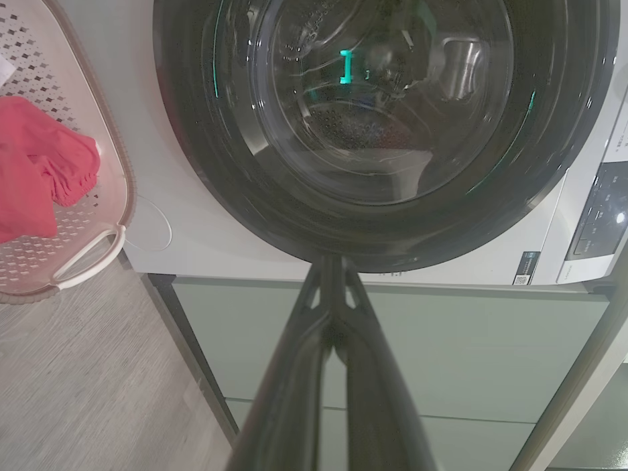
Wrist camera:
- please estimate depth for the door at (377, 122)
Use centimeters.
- Roughly 44.8 centimeters from the viewpoint.
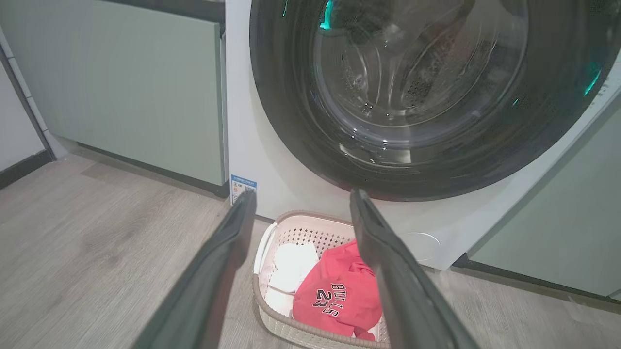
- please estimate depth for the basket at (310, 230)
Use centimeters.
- Roughly 56.4 centimeters from the viewpoint.
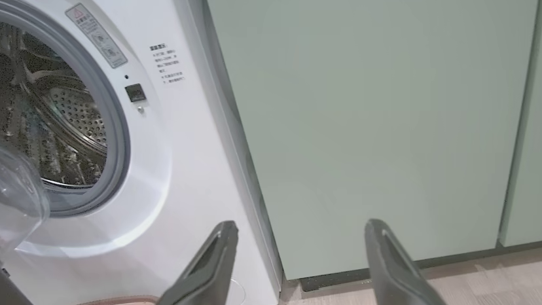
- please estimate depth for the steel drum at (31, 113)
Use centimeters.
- Roughly 61.4 centimeters from the viewpoint.
